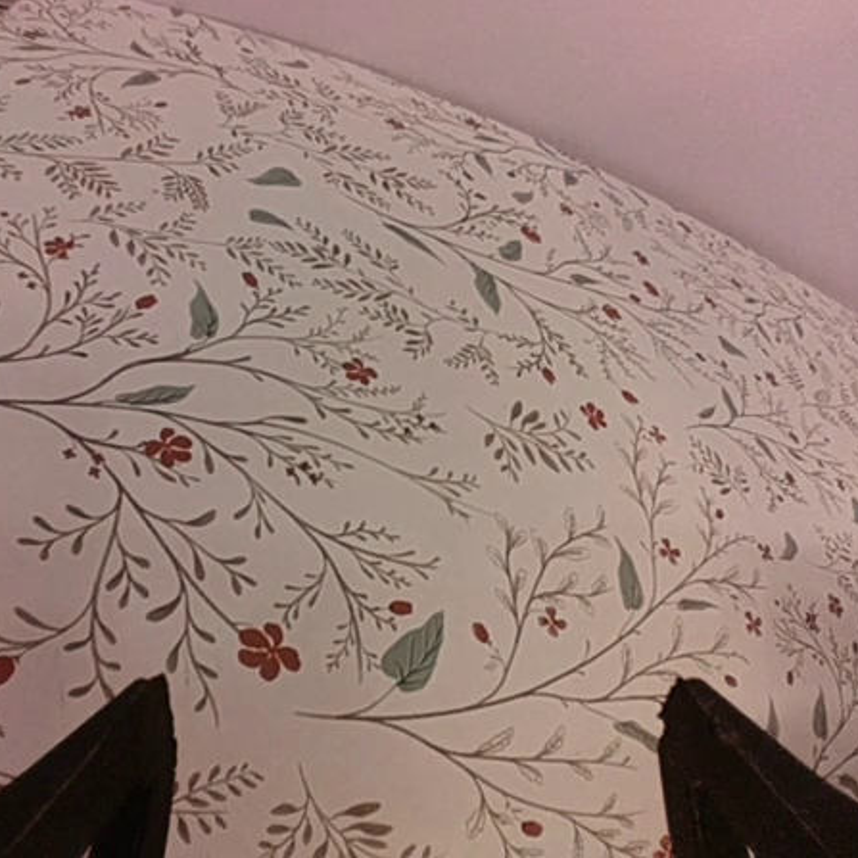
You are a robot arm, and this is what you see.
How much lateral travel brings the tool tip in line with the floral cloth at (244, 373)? 2.6 inches left or so.
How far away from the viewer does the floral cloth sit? 9.6 inches, roughly.
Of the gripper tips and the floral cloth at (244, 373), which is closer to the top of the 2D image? The floral cloth at (244, 373) is closer to the top edge than the gripper tips.
